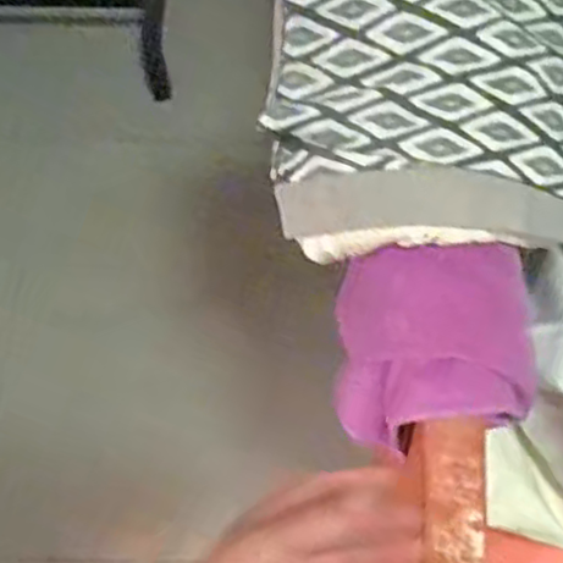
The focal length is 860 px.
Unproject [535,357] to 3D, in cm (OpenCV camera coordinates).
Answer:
(17.4, 5.2, 57.2)

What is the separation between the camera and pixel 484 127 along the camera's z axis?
52.8 centimetres

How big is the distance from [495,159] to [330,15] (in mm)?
139

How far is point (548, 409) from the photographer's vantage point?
2.038ft

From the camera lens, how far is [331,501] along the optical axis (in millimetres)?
439

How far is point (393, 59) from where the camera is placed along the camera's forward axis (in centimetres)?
54.7

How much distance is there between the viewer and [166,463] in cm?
186.7

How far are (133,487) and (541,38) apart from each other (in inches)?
59.12

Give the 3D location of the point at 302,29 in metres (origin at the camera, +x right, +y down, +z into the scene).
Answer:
(0.015, -0.159, 0.565)

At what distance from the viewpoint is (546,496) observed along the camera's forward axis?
0.631 metres

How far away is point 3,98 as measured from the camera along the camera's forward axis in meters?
1.753

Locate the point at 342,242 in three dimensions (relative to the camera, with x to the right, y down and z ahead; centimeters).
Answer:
(4.1, -2.5, 56.7)

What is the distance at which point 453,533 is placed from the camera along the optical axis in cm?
52.9

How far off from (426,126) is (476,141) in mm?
32

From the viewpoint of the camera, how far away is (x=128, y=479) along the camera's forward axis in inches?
72.74

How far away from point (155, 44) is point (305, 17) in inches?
49.48

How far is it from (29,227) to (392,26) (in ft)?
4.522

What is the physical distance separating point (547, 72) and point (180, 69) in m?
1.343
